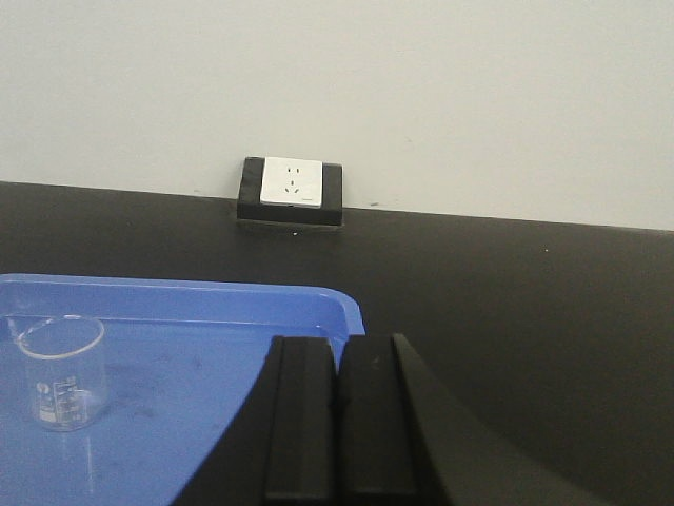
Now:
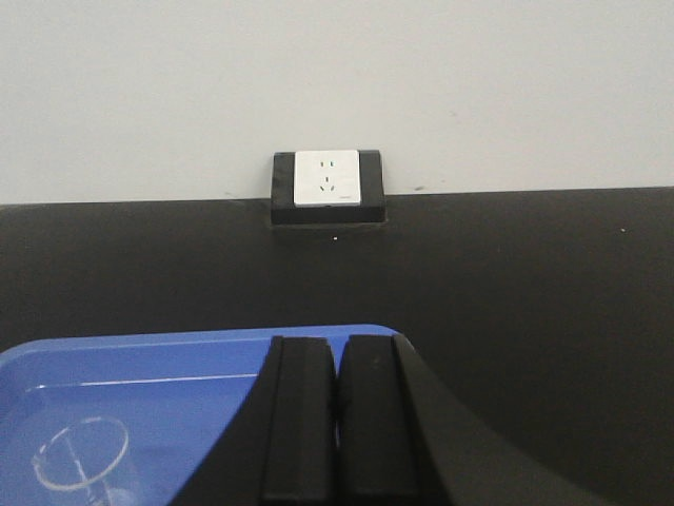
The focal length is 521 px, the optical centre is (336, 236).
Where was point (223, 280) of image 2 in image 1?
[189, 254]
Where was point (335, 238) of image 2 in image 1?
[295, 234]
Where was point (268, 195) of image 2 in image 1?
[235, 195]
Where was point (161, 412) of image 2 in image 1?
[126, 342]
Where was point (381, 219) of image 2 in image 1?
[338, 223]
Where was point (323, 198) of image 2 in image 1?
[287, 198]
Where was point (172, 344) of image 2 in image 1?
[142, 285]
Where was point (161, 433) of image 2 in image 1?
[126, 357]
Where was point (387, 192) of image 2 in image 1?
[344, 204]
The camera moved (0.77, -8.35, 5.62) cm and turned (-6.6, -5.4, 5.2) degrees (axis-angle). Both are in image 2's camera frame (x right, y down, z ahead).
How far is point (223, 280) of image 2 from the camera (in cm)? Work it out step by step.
Same point in image 1: (189, 254)
Lens distortion: small
Without the rotation = (189, 254) rotated by (6.6, 5.4, -5.2) degrees = (240, 205)
Parallax in y = 205 - 280 = -75 px
Pixels from centre = 205 - 236 = -31 px
Depth = (focal length * move down - pixels from centre * move ahead) / parallax = (521 * (-8.35) - (-31) * 5.62) / (-75) = (-4350.35 - (-174.22)) / (-75) = -4176.13 / (-75) = 55.7 cm
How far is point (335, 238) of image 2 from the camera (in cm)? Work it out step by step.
Same point in image 1: (295, 234)
Lens distortion: small
Without the rotation = (295, 234) rotated by (6.6, 5.4, -5.2) degrees = (341, 175)
Parallax in y = 175 - 238 = -63 px
Pixels from centre = 175 - 236 = -61 px
Depth = (focal length * move down - pixels from centre * move ahead) / parallax = (521 * (-8.35) - (-61) * 5.62) / (-63) = (-4350.35 - (-342.82)) / (-63) = -4007.53 / (-63) = 63.6 cm
